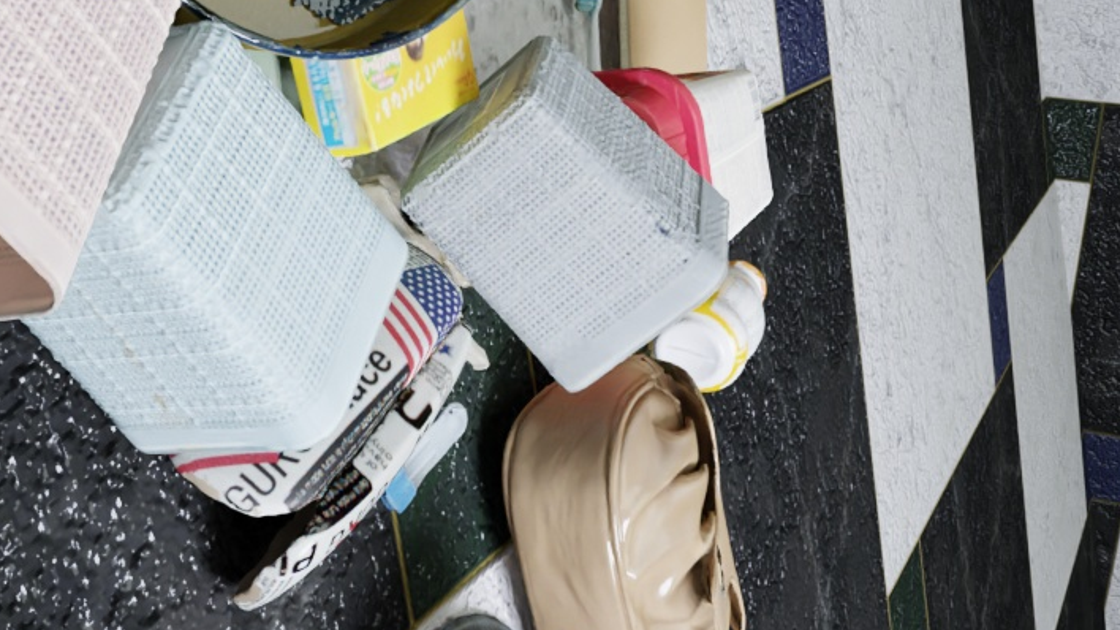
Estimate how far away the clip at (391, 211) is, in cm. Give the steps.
Opposite edges: (376, 176), (488, 362)
Physical size ≈ 9.8 cm
Size in the image = sqrt((488 - 376)^2 + (362 - 176)^2) = 217 px
Focal length ≈ 1450 px
Depth = focal length * physical size / size in the image = 1450 * 9.8 / 217 = 65.5 cm
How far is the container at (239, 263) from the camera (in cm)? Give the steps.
Opposite edges: (299, 116), (133, 446)
Physical size ≈ 11.7 cm
Size in the image = sqrt((299 - 133)^2 + (446 - 116)^2) = 369 px
Depth = focal length * physical size / size in the image = 1450 * 11.7 / 369 = 46.0 cm
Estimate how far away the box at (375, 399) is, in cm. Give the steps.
Opposite edges: (202, 495), (452, 276)
Physical size ≈ 12.9 cm
Size in the image = sqrt((452 - 202)^2 + (495 - 276)^2) = 332 px
Depth = focal length * physical size / size in the image = 1450 * 12.9 / 332 = 56.3 cm
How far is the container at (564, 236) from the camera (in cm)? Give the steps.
Opposite edges: (465, 103), (668, 329)
Physical size ≈ 12.9 cm
Size in the image = sqrt((668 - 465)^2 + (329 - 103)^2) = 304 px
Depth = focal length * physical size / size in the image = 1450 * 12.9 / 304 = 61.5 cm
